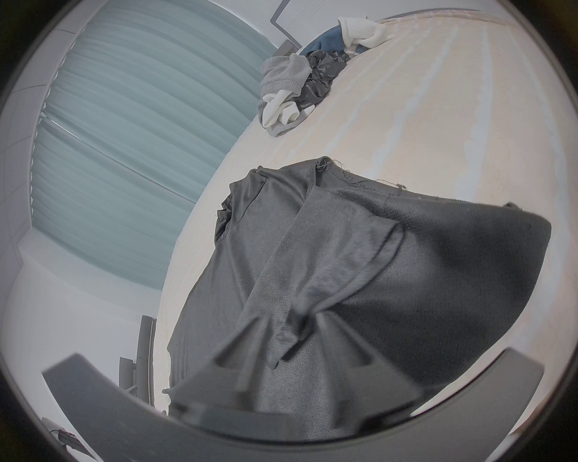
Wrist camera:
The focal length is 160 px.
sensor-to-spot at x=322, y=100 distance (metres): 0.27
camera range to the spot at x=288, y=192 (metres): 0.19
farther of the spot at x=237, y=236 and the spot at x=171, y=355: spot at x=171, y=355
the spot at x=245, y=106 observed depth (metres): 1.14
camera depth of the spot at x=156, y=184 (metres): 1.20
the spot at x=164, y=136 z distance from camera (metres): 1.02
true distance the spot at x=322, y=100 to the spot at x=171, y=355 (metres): 0.74
